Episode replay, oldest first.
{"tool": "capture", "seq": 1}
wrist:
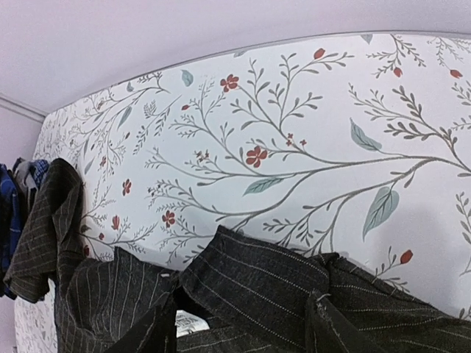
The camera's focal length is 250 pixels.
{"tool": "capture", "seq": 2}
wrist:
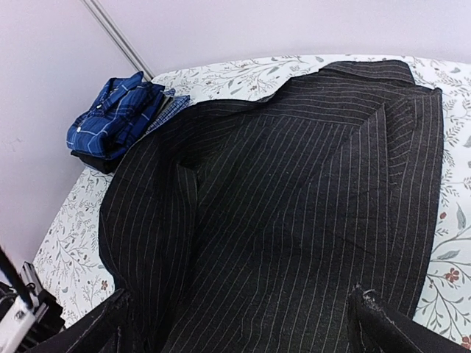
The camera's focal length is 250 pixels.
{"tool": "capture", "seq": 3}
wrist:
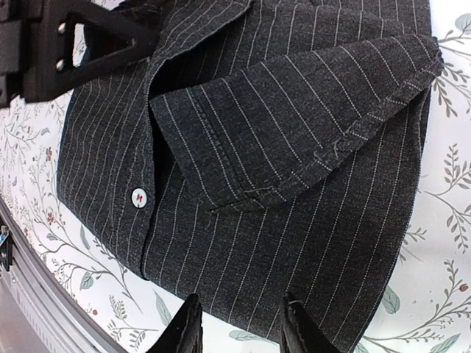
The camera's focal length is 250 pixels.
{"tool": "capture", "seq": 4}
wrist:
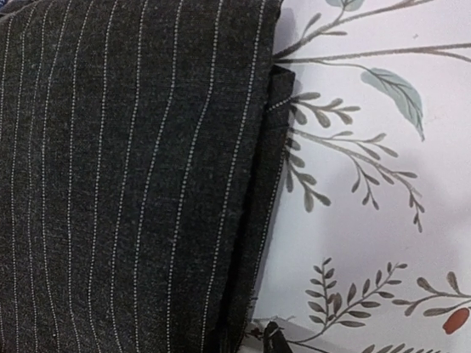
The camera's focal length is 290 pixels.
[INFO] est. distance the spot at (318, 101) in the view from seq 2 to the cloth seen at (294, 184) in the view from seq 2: 15.0 centimetres.
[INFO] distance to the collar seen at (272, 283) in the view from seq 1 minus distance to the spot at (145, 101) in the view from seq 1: -14.0 centimetres.
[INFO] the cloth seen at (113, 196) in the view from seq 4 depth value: 9.7 centimetres.
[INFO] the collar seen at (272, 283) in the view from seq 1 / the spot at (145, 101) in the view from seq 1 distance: 23.5 centimetres.
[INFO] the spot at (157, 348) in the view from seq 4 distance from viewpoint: 9.4 centimetres.
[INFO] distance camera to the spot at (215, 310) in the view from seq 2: 26.2 centimetres.
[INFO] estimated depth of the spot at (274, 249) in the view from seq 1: 14.2 centimetres.
